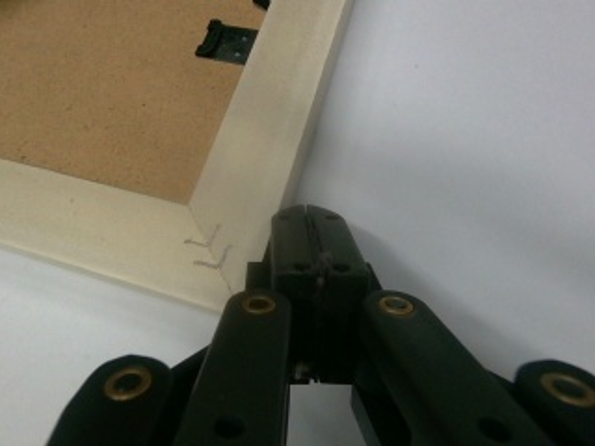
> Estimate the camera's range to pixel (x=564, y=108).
14.1 centimeters
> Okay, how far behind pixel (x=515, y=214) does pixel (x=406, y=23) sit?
2.8 centimeters
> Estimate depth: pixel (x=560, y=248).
12.5 centimeters
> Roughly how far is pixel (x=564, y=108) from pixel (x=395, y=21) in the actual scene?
6.6 centimeters
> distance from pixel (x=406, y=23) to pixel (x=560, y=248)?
9.6 centimeters
